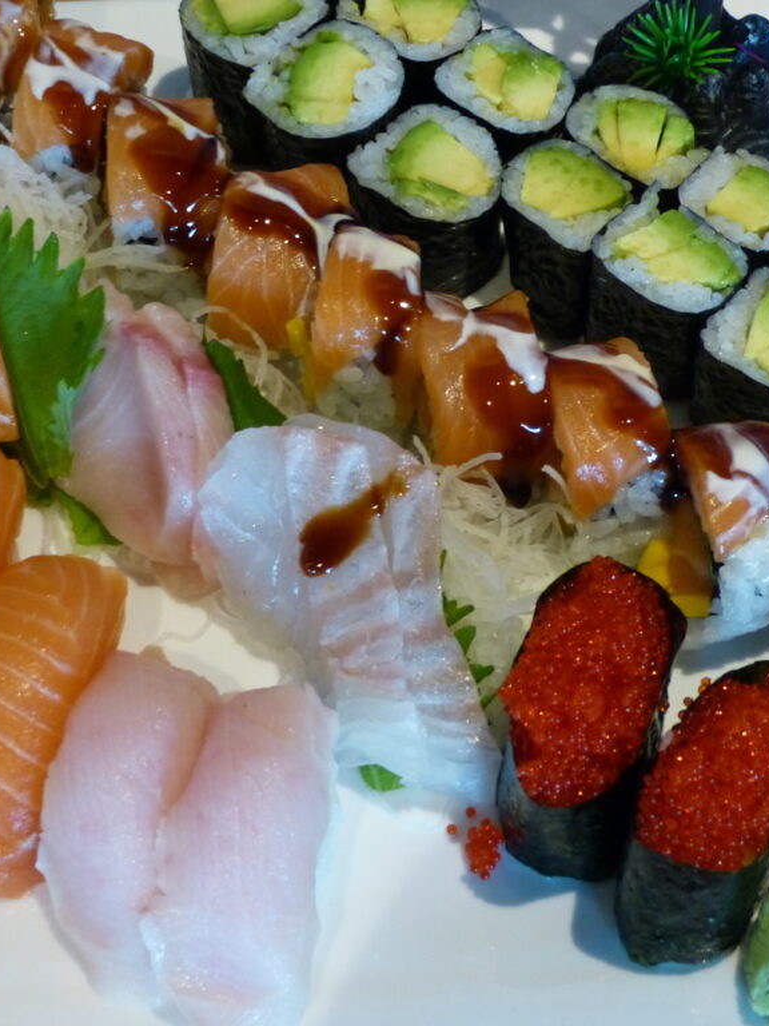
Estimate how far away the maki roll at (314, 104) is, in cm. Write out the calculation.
Edge pixels: (243, 92), (402, 92)
Actual size: about 3.3 cm
Size in the image = 402 - 243 = 159 px
Focal length: about 2760 px
Distance = focal length * actual size / size in the image = 2760 * 3.3 / 159 = 57.3 cm
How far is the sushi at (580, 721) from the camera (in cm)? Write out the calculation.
Edge pixels: (631, 568), (529, 868)
Actual size: about 5.6 cm
Size in the image = sqrt((631 - 529)^2 + (868 - 568)^2) = 317 px
Distance = focal length * actual size / size in the image = 2760 * 5.6 / 317 = 48.8 cm
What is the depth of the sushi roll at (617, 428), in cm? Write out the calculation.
Edge pixels: (572, 345), (608, 509)
Actual size: about 3.1 cm
Size in the image = sqrt((608 - 572)^2 + (509 - 345)^2) = 168 px
Distance = focal length * actual size / size in the image = 2760 * 3.1 / 168 = 50.9 cm
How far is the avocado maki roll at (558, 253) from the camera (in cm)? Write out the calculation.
Edge pixels: (603, 161), (540, 335)
Actual size: about 3.7 cm
Size in the image = sqrt((603 - 540)^2 + (335 - 161)^2) = 185 px
Distance = focal length * actual size / size in the image = 2760 * 3.7 / 185 = 55.2 cm
